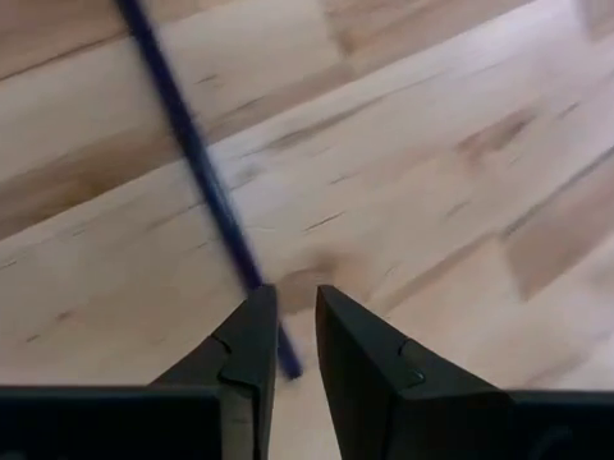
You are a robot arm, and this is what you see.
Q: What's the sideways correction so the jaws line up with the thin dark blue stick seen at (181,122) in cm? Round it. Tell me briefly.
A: About 4 cm left, I think.
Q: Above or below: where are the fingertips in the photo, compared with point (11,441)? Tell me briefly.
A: In the photo, the fingertips are above point (11,441).
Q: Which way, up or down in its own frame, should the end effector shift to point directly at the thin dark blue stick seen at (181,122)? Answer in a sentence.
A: It's up.
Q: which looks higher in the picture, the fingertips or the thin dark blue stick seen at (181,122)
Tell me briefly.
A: The thin dark blue stick seen at (181,122) is higher in the picture.
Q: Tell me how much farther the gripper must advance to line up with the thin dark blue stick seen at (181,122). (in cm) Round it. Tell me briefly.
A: 5 cm.
